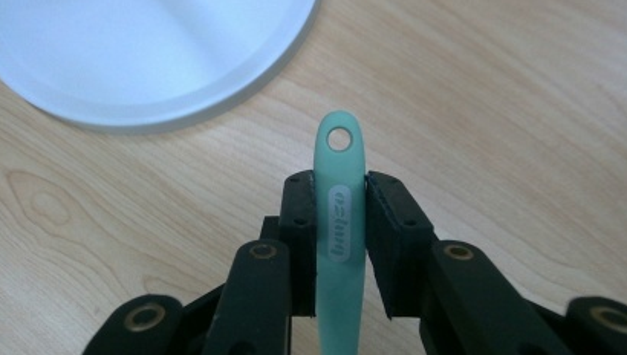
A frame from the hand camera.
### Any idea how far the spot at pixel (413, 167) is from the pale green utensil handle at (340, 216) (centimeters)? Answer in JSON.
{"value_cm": 8.4}

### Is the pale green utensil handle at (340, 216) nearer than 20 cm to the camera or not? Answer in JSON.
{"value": true}

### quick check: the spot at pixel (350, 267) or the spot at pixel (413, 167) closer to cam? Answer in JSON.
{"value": "spot at pixel (350, 267)"}

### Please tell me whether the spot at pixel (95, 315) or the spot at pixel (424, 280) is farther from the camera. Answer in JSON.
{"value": "spot at pixel (95, 315)"}

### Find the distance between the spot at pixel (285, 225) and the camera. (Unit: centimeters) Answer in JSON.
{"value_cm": 7.7}

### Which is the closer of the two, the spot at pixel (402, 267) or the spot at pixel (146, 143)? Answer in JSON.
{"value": "spot at pixel (402, 267)"}

